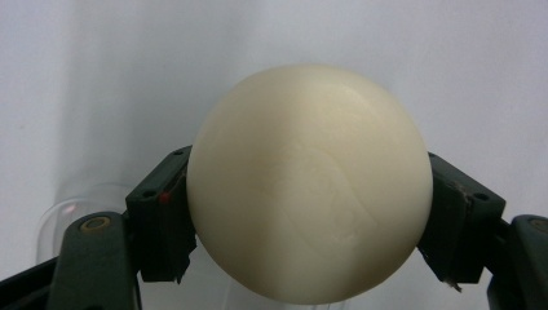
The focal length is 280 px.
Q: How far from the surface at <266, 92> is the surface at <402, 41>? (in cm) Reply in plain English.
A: Somewhere around 7.9cm.
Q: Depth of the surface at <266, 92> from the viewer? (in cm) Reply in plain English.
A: 7.0cm or so.
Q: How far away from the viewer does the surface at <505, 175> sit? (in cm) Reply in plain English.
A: 12.6cm from the camera.
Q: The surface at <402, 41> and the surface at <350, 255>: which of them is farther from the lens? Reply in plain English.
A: The surface at <402, 41>, it's more distant.
